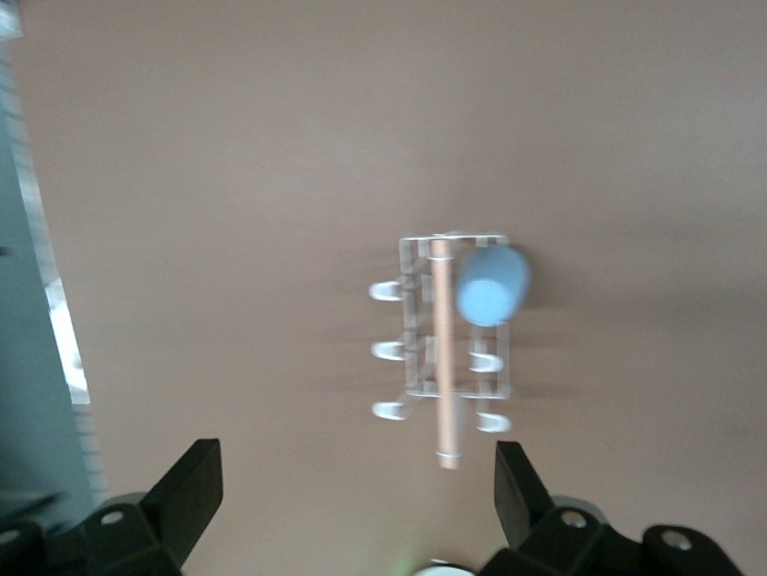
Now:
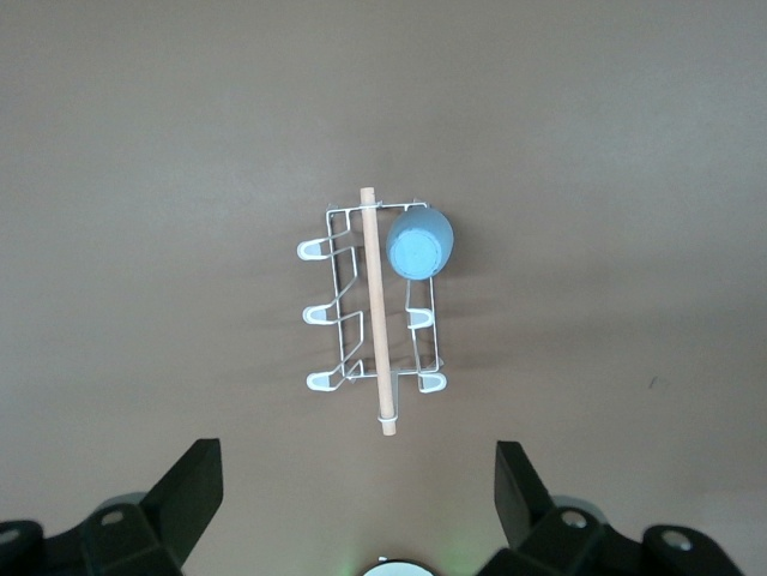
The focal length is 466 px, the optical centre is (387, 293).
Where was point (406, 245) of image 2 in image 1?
[475, 295]
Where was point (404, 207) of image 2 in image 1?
[479, 239]
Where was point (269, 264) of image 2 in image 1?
[345, 284]
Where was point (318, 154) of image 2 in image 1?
[396, 181]
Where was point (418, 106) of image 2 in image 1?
[500, 136]
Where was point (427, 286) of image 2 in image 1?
hidden
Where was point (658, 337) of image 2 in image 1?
[748, 387]
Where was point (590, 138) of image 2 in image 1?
[687, 173]
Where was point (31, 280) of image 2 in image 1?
[142, 284]
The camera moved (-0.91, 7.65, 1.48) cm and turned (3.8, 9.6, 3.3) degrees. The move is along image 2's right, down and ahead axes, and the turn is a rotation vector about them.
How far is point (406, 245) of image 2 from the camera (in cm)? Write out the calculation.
Match in image 1: (475, 295)
Lens distortion: small
Without the rotation = (475, 295) rotated by (-3.8, -9.6, -3.3) degrees = (397, 323)
Disparity in y = 323 − 245 = 78 px
Pixels from centre = 323 − 293 = 30 px
Depth = (focal length × move down − pixels from centre × move ahead) ÷ disparity = (466 × 7.65 − 30 × 1.48) ÷ 78 = (3564.9 − 44.4) ÷ 78 = 3520.5 ÷ 78 = 45.1 cm
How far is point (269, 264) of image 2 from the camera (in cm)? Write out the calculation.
Match in image 1: (345, 284)
Lens distortion: small
Without the rotation = (345, 284) rotated by (-3.8, -9.6, -3.3) degrees = (265, 320)
Disparity in y = 320 − 264 = 56 px
Pixels from centre = 320 − 293 = 27 px
Depth = (focal length × move down − pixels from centre × move ahead) ÷ disparity = (466 × 7.65 − 27 × 1.48) ÷ 56 = (3564.9 − 39.96) ÷ 56 = 3524.94 ÷ 56 = 62.9 cm
